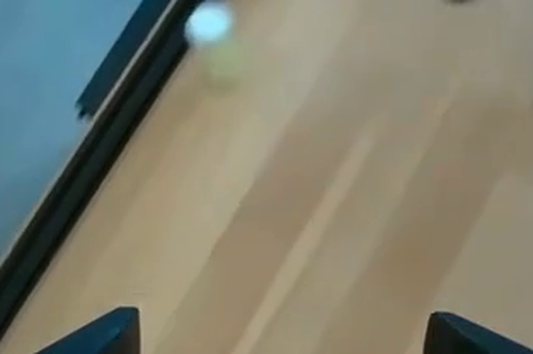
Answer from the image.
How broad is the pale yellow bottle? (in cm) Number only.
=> 2.8
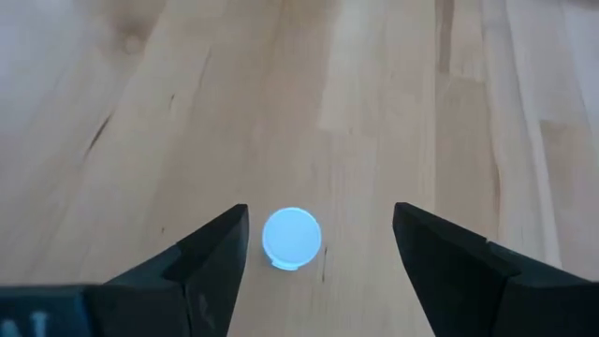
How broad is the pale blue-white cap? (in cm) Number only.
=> 2.6
